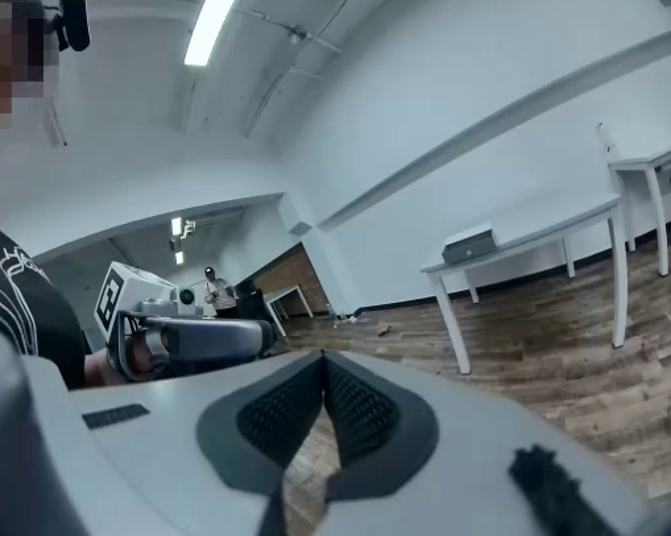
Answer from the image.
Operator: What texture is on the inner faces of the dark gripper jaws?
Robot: A bumpy, grid-like texture
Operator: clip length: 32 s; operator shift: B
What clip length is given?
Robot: 32 s
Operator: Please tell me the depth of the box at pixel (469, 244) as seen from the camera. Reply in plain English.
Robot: Roughly 0.75 m from the viewpoint.
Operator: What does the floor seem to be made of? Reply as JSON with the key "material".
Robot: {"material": "wood"}
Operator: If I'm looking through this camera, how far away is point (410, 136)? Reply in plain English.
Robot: Maybe 1.52 m.
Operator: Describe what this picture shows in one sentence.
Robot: A wide-angle view from a gripper shows its dark jaws in front of a room with white tables along a wall, a person at the left edge holding another device, and someone else standing in the background.
